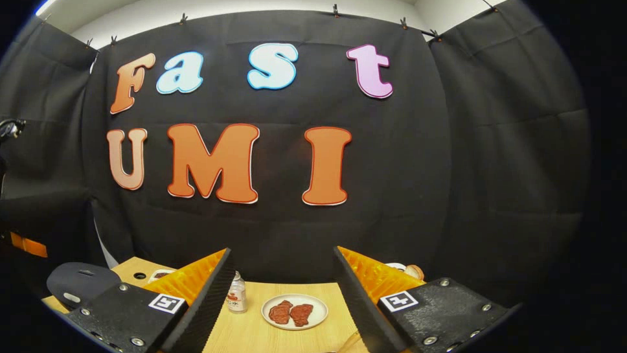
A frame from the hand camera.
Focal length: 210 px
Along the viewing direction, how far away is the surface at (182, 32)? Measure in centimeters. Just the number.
58.1

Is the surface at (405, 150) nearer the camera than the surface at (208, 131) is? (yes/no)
No

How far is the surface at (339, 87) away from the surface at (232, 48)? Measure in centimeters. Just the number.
47.2

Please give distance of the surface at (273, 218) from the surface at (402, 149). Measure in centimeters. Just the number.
57.4

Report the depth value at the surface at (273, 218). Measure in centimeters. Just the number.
72.0

